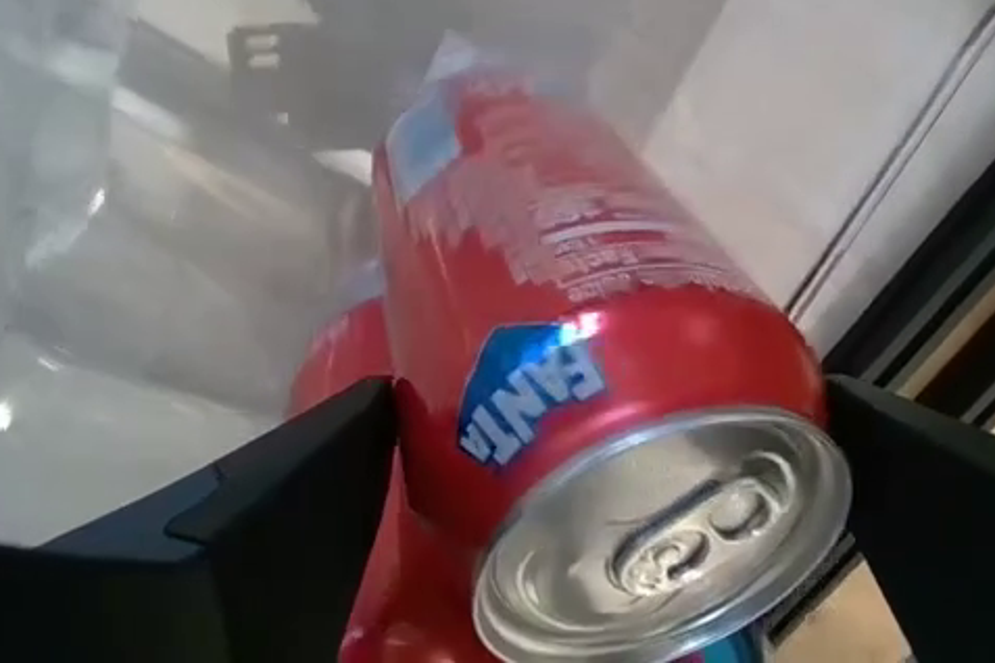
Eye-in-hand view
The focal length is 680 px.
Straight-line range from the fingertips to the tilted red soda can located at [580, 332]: 3.1 cm.
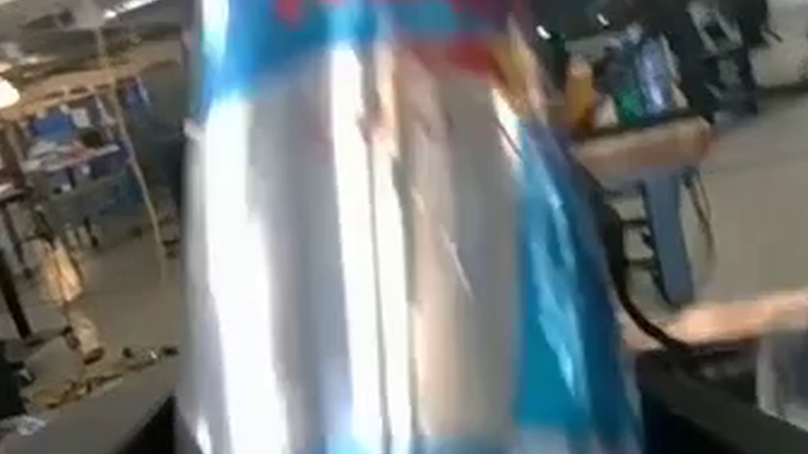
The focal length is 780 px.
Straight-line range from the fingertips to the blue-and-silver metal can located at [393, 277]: 3.9 cm.
